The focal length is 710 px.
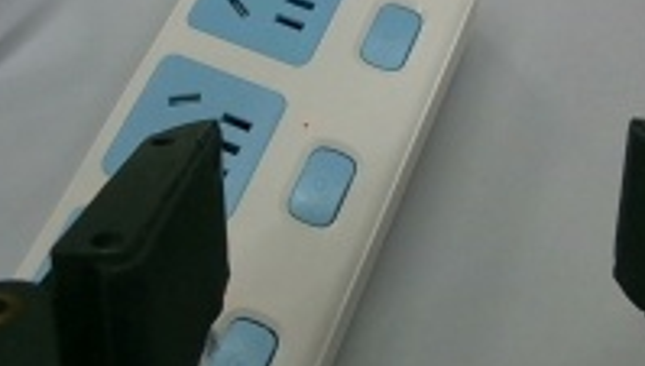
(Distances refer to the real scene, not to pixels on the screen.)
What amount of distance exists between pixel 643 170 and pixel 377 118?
79 millimetres

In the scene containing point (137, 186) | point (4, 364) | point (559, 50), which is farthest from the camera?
point (559, 50)

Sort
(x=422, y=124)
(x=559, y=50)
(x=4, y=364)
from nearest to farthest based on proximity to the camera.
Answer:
(x=4, y=364), (x=422, y=124), (x=559, y=50)

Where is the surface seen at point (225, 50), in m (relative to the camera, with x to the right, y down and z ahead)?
(-0.024, -0.033, 0.173)

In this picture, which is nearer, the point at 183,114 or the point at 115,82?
the point at 183,114

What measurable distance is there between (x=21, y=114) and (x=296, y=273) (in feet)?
0.335

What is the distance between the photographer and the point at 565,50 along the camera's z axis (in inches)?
7.79

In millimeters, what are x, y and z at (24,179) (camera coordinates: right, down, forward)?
(-81, -1, 199)

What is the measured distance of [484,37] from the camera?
201mm

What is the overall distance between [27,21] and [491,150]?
5.65 inches

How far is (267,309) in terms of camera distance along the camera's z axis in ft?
0.506

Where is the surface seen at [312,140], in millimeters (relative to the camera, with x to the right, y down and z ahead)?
(-2, -10, 164)

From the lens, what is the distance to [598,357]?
17.2 cm

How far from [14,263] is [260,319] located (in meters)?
0.078

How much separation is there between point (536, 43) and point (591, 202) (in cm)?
4.9

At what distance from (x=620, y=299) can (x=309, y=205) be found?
0.083 meters

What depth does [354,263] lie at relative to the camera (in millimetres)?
156

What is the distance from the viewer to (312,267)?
0.156 metres

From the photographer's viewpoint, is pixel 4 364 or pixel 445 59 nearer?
pixel 4 364

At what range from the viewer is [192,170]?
0.293 feet

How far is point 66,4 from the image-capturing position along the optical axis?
0.709 ft

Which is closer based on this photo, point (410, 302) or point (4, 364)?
point (4, 364)

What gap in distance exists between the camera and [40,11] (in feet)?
0.708
